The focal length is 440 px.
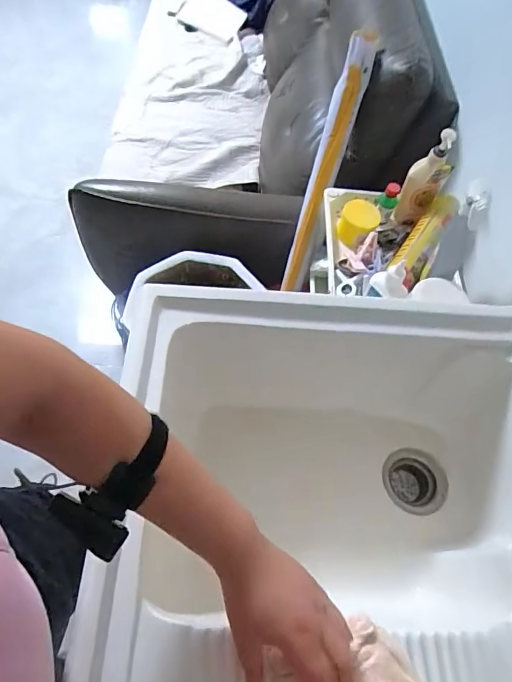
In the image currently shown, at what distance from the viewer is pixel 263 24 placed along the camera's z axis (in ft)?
6.725

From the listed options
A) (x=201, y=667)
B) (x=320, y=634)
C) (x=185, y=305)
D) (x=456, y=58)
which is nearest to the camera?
(x=320, y=634)

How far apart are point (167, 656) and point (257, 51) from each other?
83.34 inches

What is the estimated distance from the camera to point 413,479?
0.818 m

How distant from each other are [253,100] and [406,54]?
87.2 cm

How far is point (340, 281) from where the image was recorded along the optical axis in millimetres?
947

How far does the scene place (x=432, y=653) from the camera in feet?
1.507

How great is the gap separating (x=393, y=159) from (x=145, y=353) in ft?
2.743

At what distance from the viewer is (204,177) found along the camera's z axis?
150.9cm

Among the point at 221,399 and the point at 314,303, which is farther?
the point at 221,399

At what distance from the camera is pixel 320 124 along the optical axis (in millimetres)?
1247

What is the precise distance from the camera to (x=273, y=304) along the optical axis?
0.635m

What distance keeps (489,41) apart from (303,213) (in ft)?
1.867

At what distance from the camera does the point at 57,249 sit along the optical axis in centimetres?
180.6

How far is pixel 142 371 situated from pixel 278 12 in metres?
1.730

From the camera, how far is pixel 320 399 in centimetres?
77.9

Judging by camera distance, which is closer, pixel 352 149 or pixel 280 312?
pixel 280 312

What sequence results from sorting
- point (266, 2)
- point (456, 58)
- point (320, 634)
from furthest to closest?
point (266, 2) > point (456, 58) > point (320, 634)

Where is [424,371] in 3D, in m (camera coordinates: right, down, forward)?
(0.268, 0.048, 0.703)

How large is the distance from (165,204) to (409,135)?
61.9 cm

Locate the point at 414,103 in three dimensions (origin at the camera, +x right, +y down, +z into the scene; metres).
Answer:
(0.380, -0.571, 1.061)

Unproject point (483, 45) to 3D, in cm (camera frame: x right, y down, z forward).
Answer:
(52.9, -68.9, 102.7)
